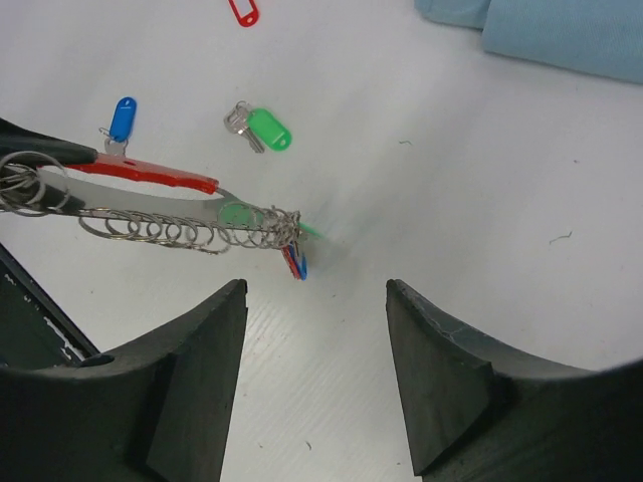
If I want to set a napkin beside the blue tag at <122, 126> on the side facing the green key tag at <266, 128>, which side of the blue tag at <122, 126> is that in the image, left or right?
Options: left | right
right

Suppose the image were accidentally flipped horizontally. Would the blue tag at <122, 126> then show up to the left or right of the green key tag at <266, 128>?
Options: right | left
right

If I push the red handle at <117, 166> from its right side, will it move away from the centre or toward the centre of the photo?
Options: away from the centre | toward the centre
away from the centre

Suppose the red handle at <117, 166> were placed in the blue tag at <122, 126>'s spot. Would it appear larger in the camera image than it does now?
Options: no | yes
no

If I add a logo on one half, which half keeps it off the red handle at <117, 166>, left or right?
Options: right | left
right

